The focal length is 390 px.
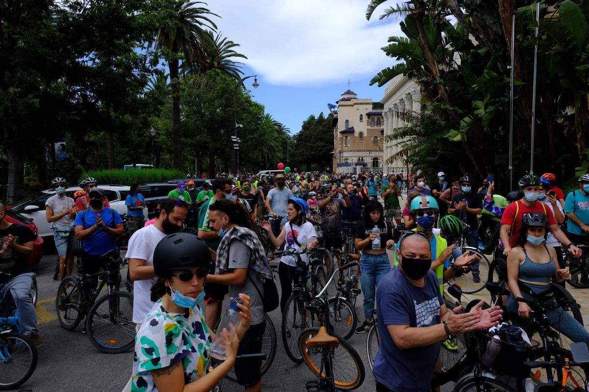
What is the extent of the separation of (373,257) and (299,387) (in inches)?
74.0

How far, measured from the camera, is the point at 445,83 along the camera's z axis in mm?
14672

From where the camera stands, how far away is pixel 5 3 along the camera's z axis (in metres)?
13.5

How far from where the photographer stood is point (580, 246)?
23.2 feet

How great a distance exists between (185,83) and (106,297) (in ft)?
95.8

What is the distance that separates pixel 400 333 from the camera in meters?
2.39

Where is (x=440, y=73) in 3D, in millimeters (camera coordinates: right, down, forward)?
(5696, -4767, 15320)

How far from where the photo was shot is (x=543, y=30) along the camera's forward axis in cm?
1070

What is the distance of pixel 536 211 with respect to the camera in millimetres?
5160

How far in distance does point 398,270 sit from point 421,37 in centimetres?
1404

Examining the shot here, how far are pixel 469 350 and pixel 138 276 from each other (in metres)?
3.01

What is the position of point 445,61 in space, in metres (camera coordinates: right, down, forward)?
(5.87, -5.25, 15.27)

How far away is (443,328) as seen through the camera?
2299 millimetres

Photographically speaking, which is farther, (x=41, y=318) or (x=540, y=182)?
(x=41, y=318)

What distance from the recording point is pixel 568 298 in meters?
3.69

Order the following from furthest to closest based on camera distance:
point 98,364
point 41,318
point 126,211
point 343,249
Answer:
point 126,211 → point 343,249 → point 41,318 → point 98,364

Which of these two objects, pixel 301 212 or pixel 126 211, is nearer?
pixel 301 212

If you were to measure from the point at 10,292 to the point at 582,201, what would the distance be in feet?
29.5

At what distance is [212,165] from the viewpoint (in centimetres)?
3644

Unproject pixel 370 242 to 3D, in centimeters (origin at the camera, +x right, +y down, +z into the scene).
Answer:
(101, 62, 523)

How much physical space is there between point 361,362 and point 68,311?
15.5 feet

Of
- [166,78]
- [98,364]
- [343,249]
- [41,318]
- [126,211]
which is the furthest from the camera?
[166,78]
